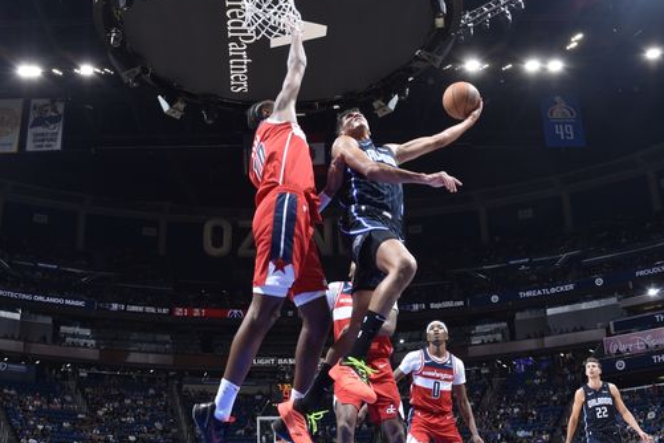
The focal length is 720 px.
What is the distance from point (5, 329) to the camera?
1321 inches

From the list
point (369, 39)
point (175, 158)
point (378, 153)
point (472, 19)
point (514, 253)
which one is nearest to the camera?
point (378, 153)

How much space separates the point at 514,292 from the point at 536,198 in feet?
19.1

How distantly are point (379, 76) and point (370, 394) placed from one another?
8.03m

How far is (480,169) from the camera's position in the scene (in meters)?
34.8

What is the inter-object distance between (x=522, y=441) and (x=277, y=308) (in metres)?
26.7

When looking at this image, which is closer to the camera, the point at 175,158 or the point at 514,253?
the point at 175,158

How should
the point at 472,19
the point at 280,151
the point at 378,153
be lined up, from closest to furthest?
the point at 280,151 < the point at 378,153 < the point at 472,19

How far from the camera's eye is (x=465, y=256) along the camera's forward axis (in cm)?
3738

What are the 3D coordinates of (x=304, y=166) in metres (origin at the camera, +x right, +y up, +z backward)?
(-0.17, 0.34, -4.45)

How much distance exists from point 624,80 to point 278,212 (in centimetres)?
2477

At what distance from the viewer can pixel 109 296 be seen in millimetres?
34644

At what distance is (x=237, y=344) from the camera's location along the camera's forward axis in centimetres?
417

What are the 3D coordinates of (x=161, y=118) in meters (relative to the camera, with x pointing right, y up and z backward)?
(-6.34, 3.81, -26.33)

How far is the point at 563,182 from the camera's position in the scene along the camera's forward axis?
36.6 metres

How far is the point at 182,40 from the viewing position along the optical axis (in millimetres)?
12554

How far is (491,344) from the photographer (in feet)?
112

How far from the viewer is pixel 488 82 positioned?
23547mm

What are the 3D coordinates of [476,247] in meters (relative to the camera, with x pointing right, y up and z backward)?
(7.37, -1.32, -37.95)

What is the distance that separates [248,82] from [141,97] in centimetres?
1163

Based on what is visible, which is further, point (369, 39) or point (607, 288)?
point (607, 288)

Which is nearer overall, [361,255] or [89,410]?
[361,255]

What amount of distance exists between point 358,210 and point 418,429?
4137 mm
